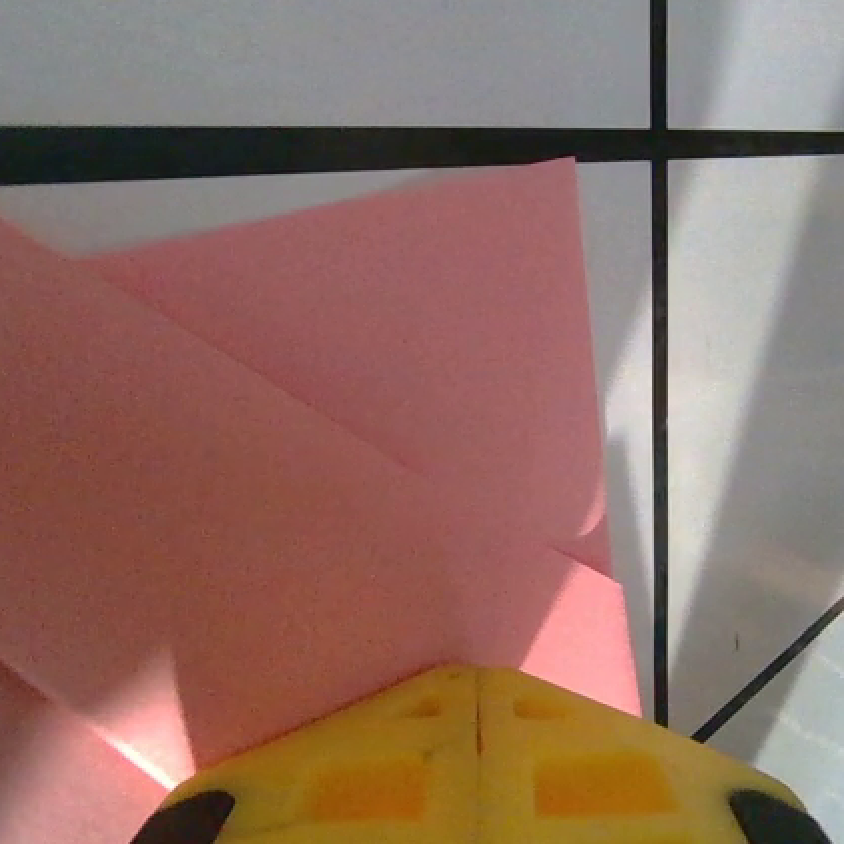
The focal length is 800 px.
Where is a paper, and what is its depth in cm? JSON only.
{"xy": [203, 566], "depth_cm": 6.8}
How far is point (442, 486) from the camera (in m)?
0.087
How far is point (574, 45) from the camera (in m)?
0.092
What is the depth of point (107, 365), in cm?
6.1
